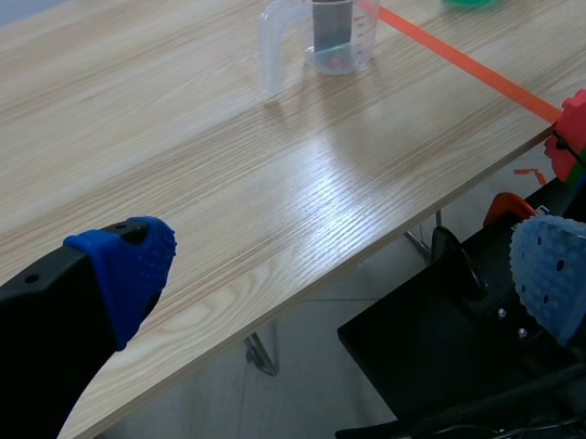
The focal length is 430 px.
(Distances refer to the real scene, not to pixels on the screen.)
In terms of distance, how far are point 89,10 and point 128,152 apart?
0.315 metres

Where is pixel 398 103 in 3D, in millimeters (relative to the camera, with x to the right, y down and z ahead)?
(103, -112, 408)

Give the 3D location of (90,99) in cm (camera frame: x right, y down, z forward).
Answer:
(-22.3, -13.3, 47.7)

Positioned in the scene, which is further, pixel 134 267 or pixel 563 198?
pixel 563 198

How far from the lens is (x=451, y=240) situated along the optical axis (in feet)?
1.709

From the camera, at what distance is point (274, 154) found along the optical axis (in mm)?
390

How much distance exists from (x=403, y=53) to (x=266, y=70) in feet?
0.500

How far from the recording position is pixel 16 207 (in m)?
0.394

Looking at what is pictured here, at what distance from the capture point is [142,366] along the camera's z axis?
29.2 centimetres

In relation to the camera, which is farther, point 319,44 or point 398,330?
point 398,330

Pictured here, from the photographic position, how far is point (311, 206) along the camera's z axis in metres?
0.351

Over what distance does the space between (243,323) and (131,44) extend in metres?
0.405

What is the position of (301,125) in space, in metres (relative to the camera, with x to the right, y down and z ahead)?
(0.008, -0.090, 0.408)

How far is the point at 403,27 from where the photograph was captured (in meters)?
0.479

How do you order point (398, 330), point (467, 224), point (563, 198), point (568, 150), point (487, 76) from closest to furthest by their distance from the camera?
1. point (568, 150)
2. point (487, 76)
3. point (398, 330)
4. point (563, 198)
5. point (467, 224)

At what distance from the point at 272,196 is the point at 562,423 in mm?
348

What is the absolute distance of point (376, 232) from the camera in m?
0.328

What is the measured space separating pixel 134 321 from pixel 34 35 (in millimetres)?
628

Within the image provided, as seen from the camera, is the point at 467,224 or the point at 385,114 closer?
the point at 385,114

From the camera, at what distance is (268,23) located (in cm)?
38.7

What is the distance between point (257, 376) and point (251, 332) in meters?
0.745

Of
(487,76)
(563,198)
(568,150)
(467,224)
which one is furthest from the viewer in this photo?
(467,224)

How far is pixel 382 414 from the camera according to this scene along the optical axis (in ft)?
2.975
